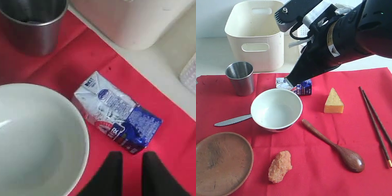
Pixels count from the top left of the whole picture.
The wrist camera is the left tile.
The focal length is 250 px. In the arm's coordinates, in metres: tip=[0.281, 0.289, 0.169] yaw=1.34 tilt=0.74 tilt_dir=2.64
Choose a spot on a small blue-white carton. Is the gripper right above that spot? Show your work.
Small blue-white carton: pixel (117, 114)
Where the gripper would land: (88, 183)
Offset right in the picture ≈ 0.022 m
Offset up in the picture ≈ 0.072 m
Picture right, in the arm's axes = (cos(yaw), sin(yaw)) = (cos(1.34), sin(1.34)) = (0.229, 0.973)
Picture up, in the arm's axes = (-sin(yaw), cos(yaw)) = (-0.973, 0.229)
Move = offset right × picture right + offset up × picture up = 0.022 × (0.229, 0.973) + 0.072 × (-0.973, 0.229) = (-0.065, 0.038) m
Goal = tip + move = (0.281, 0.289) + (-0.065, 0.038) = (0.216, 0.327) m
Distance to move = √((-0.065)² + 0.038²) = 0.075 m
Lined up (within 0.02 m)? 0.075 ≥ 0.02, so no
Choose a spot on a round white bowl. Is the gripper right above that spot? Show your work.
Round white bowl: pixel (19, 151)
Where the gripper would land: (88, 183)
Offset right in the picture ≈ -0.078 m
Offset up in the picture ≈ 0.032 m
Picture right, in the arm's axes = (cos(yaw), sin(yaw)) = (cos(1.34), sin(1.34)) = (0.229, 0.973)
Picture up, in the arm's axes = (-sin(yaw), cos(yaw)) = (-0.973, 0.229)
Move = offset right × picture right + offset up × picture up = -0.078 × (0.229, 0.973) + 0.032 × (-0.973, 0.229) = (-0.049, -0.069) m
Goal = tip + move = (0.281, 0.289) + (-0.049, -0.069) = (0.232, 0.220) m
Distance to move = √((-0.049)² + (-0.069)²) = 0.085 m
Lined up (within 0.02 m)? 0.085 ≥ 0.02, so no
